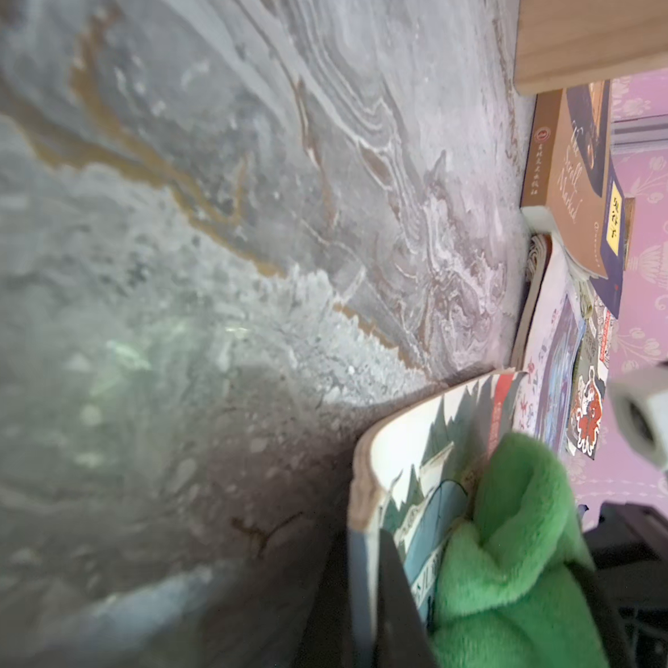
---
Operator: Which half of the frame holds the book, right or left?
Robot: right
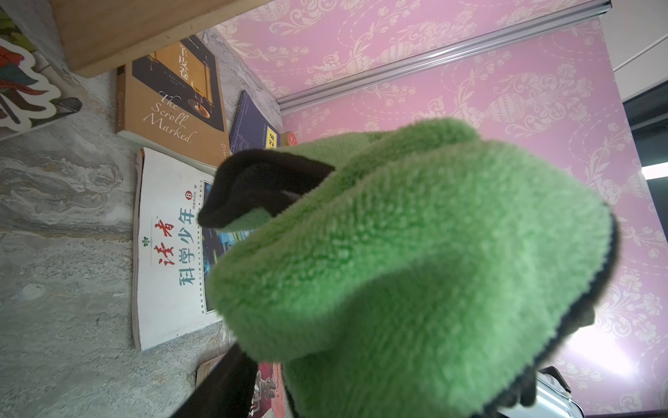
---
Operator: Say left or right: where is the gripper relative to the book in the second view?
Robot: right
